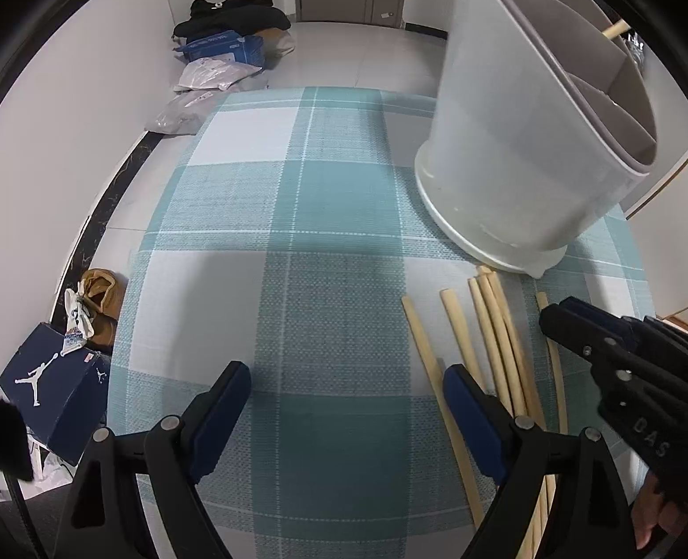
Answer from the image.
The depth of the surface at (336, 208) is 15cm.
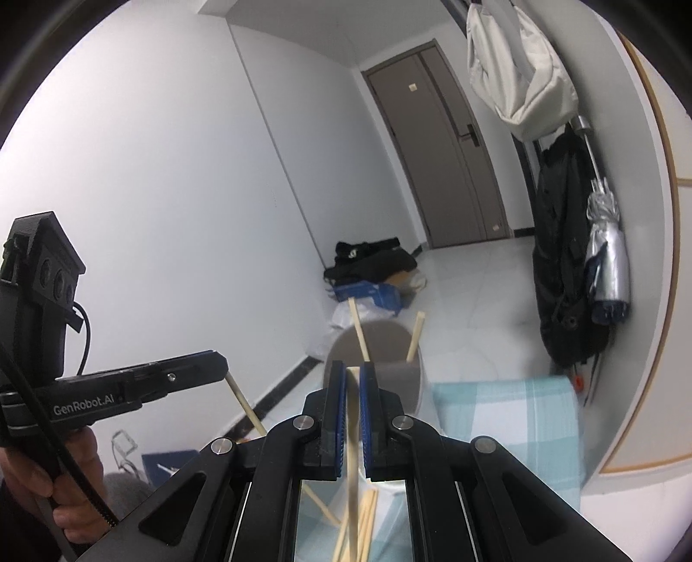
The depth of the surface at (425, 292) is 177cm.
